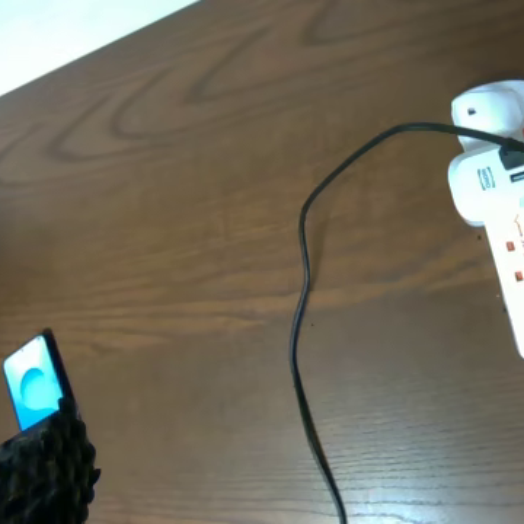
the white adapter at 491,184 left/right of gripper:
right
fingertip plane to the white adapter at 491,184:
24 centimeters
